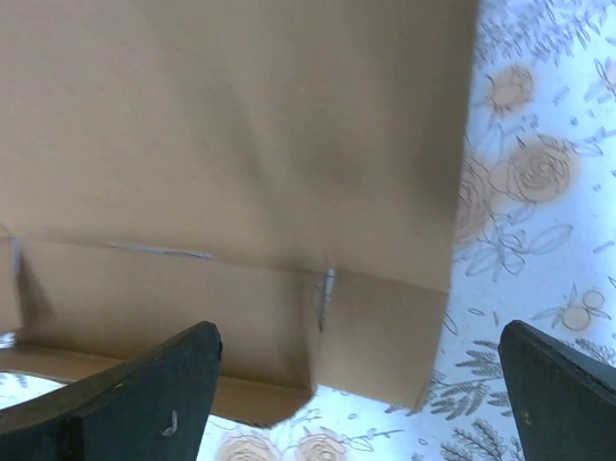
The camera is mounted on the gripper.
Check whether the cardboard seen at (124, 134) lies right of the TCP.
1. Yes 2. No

2. No

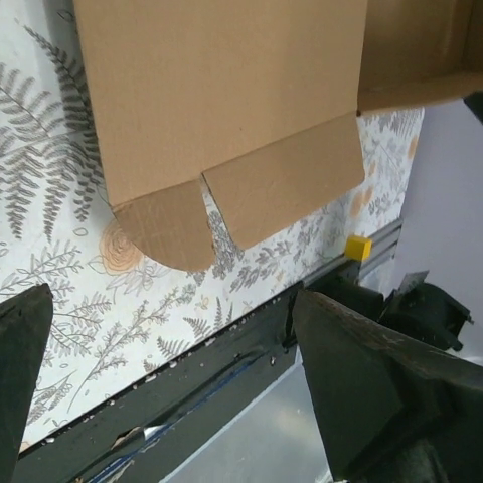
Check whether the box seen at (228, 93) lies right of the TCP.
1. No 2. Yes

2. Yes

